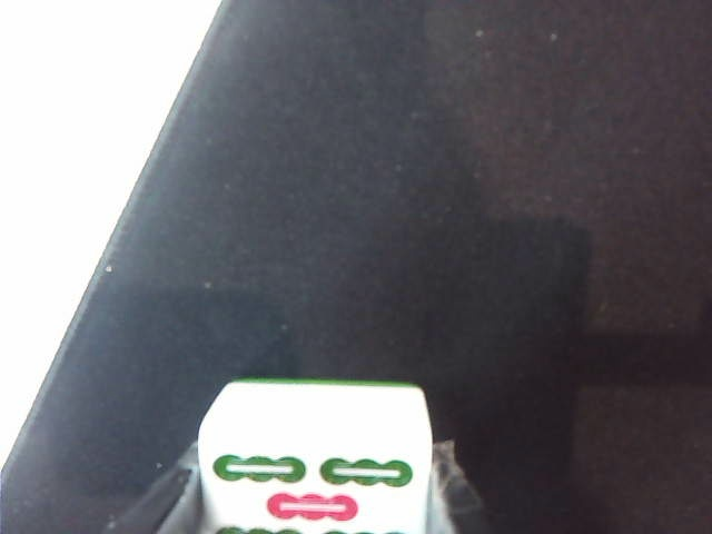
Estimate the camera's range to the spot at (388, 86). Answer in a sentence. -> It's 10.5 centimeters away.
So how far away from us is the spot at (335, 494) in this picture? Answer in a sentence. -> I'd say 9.6 centimeters.
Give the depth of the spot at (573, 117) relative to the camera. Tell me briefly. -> Estimated at 10.5 centimeters.
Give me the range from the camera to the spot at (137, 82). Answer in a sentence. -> Its depth is about 10.7 centimeters.
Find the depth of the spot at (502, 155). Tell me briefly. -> 10.7 centimeters from the camera.
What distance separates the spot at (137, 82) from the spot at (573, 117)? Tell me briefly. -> About 9.2 centimeters.
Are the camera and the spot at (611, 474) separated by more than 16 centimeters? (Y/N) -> N
